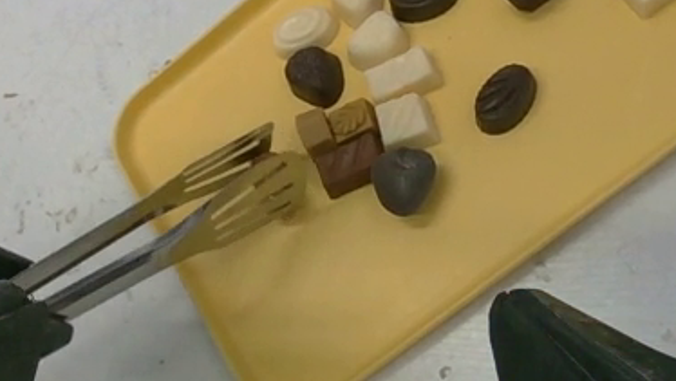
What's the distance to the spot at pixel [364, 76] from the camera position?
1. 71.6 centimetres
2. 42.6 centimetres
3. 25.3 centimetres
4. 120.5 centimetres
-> 2. 42.6 centimetres
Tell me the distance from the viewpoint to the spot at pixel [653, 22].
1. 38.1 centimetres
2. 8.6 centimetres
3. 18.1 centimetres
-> 1. 38.1 centimetres
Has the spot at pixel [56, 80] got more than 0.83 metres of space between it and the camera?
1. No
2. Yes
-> 1. No
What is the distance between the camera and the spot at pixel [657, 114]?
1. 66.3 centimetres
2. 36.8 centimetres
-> 2. 36.8 centimetres
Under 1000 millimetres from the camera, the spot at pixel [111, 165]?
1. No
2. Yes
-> 2. Yes
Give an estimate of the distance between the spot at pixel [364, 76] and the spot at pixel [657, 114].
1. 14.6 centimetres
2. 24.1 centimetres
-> 1. 14.6 centimetres
